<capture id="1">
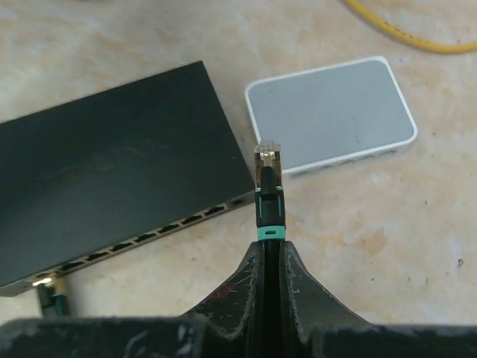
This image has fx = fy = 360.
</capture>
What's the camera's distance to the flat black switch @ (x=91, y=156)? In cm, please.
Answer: 21.3 cm.
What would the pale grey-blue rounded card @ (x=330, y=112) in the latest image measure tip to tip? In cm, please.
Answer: 10.4 cm.
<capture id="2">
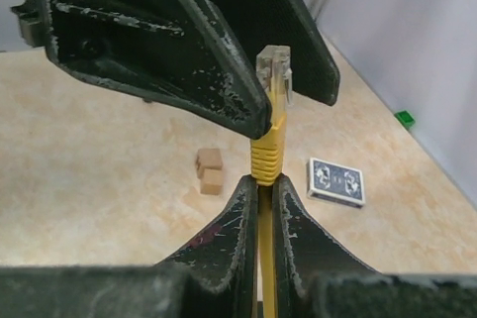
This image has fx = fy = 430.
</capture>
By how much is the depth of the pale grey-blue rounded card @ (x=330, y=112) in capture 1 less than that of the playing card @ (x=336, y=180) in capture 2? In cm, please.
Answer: 42.1 cm.
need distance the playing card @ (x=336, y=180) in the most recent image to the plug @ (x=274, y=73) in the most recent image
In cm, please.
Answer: 54.4 cm.
